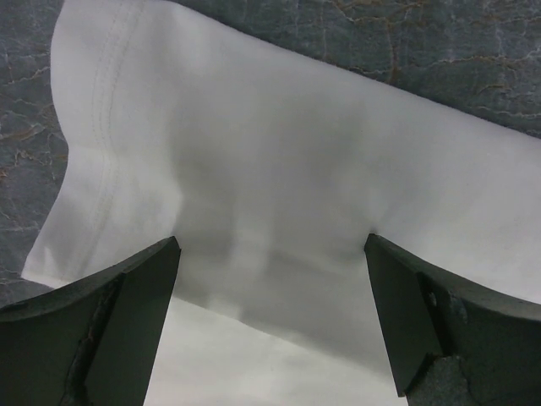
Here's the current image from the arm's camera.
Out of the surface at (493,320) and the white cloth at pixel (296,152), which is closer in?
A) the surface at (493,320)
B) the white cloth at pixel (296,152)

A

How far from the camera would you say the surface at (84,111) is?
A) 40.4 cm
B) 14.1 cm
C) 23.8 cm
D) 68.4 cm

B

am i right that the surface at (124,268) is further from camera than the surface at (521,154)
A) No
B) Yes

A

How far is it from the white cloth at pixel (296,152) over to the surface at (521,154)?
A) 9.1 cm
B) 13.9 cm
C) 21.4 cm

A

